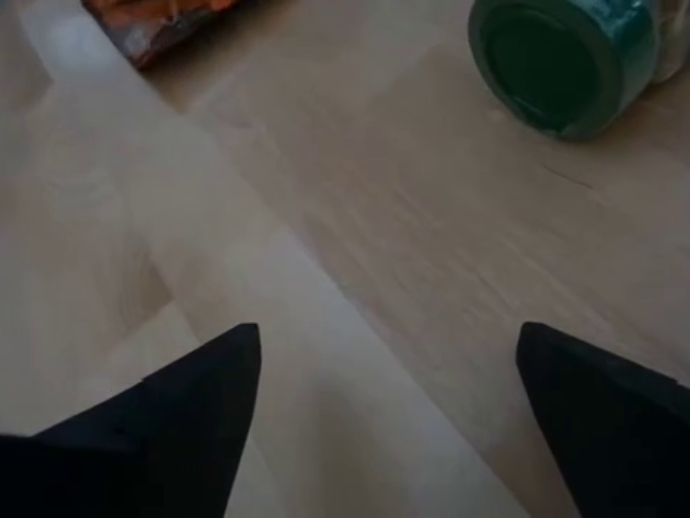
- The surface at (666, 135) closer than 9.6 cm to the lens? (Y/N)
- N
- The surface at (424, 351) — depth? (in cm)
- 11.8 cm
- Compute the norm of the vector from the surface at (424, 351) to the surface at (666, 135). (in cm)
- 8.5 cm
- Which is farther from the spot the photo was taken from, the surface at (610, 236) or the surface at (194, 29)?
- the surface at (194, 29)
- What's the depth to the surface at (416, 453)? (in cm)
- 10.9 cm
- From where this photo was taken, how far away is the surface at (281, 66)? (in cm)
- 18.1 cm
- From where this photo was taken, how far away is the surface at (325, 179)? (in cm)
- 15.1 cm
